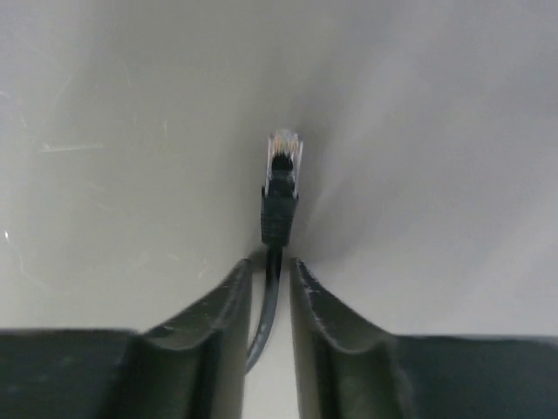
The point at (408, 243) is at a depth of six inches.
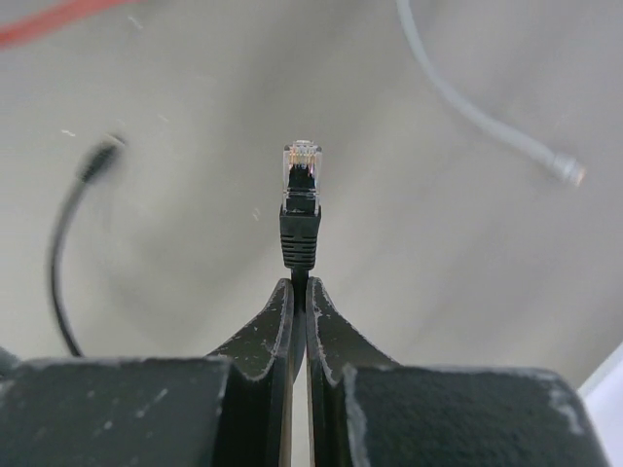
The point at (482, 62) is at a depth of twelve inches.
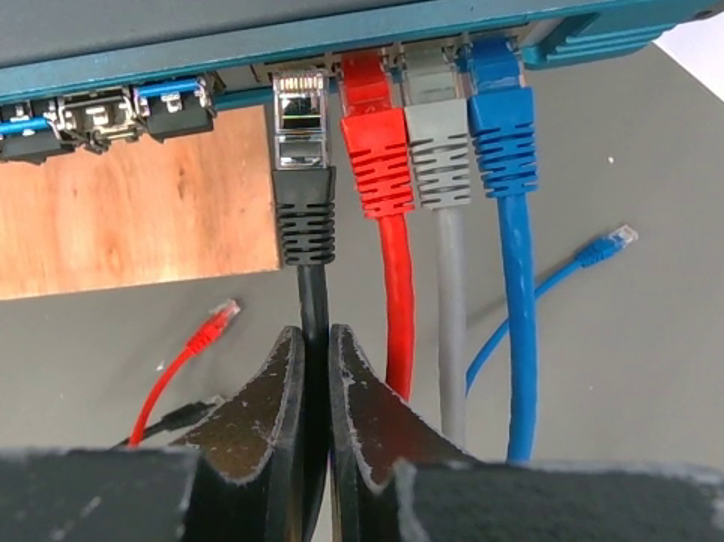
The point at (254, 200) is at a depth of fifteen inches.
